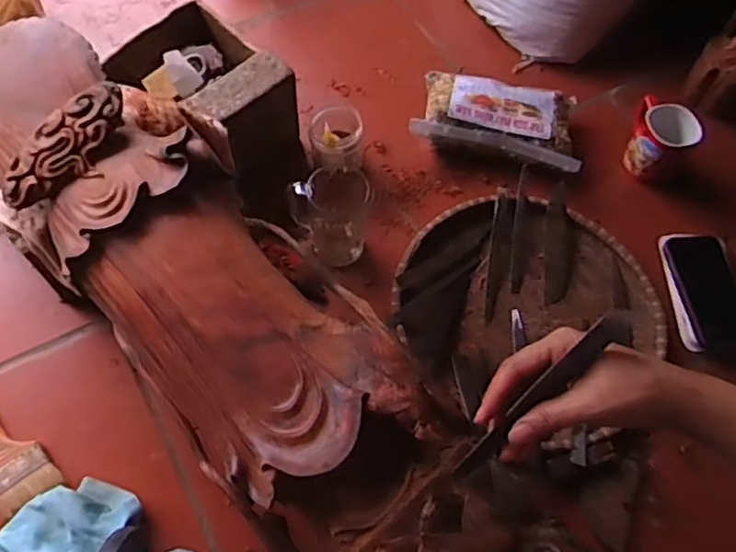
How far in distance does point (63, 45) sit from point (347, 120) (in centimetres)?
35.9

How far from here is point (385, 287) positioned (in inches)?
31.89

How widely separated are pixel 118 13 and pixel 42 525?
0.783m

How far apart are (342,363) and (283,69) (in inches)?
17.12

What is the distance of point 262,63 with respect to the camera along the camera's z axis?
31.93 inches

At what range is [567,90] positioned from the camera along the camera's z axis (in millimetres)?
1012

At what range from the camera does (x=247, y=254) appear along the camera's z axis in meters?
0.614

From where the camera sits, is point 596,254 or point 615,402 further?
point 596,254

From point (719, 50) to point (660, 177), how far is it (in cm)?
20.3

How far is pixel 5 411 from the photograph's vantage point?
2.339 feet

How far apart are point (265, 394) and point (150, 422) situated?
0.813ft

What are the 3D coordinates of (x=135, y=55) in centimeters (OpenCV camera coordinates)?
(-31.7, -30.1, 85.6)

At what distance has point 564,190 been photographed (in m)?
0.877

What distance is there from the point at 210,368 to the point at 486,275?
0.403 m

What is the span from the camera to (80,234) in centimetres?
59.4

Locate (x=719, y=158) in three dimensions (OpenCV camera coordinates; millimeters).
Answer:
(533, -178, 950)

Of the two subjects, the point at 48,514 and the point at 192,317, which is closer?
the point at 192,317

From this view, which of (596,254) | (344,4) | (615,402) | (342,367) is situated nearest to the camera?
(615,402)

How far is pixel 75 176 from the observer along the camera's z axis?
0.614 m

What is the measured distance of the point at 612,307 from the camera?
2.681 feet

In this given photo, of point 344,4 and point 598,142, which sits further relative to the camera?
point 344,4

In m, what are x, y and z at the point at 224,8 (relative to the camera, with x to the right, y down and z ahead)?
(-0.236, -0.440, 1.034)

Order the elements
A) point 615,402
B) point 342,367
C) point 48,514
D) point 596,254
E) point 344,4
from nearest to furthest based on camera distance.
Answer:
point 615,402 → point 342,367 → point 48,514 → point 596,254 → point 344,4
